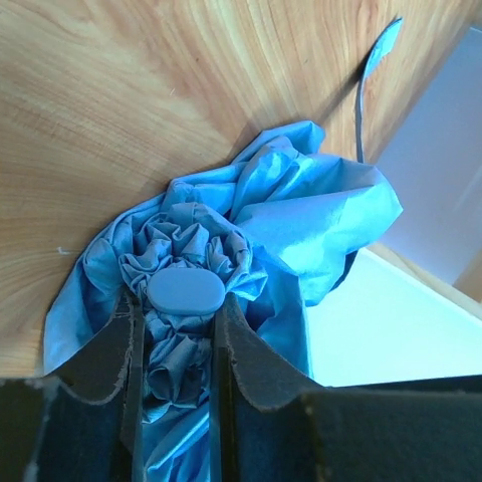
Side offset from my fingertips to the fabric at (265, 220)?

0.033 metres right

Tell me how much farther the gripper must advance to line up with the fabric.

around 0.037 metres

